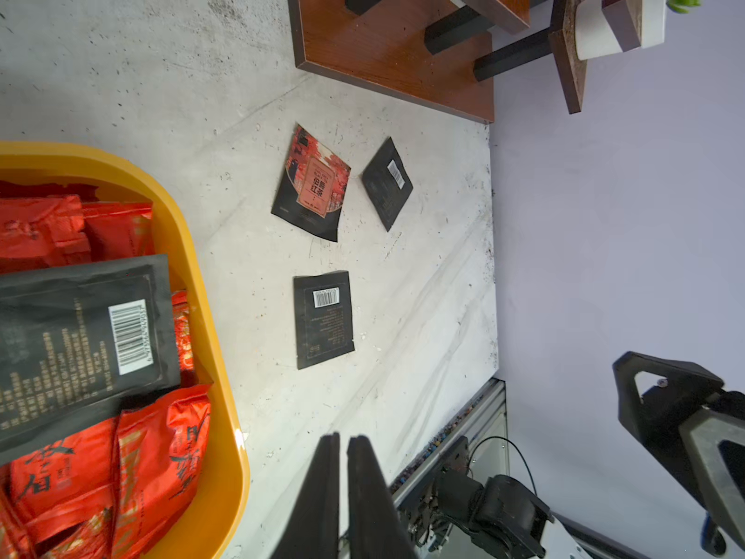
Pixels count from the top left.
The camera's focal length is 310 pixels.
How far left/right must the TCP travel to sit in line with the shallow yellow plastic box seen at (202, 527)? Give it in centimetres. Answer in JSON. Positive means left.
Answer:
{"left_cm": 10.0}
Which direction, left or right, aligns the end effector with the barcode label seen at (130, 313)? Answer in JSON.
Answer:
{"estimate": "left"}
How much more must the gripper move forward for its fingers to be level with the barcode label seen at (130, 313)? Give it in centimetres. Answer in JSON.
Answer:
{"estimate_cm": 7.5}
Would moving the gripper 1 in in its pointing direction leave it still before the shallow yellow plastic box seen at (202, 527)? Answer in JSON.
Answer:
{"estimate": true}
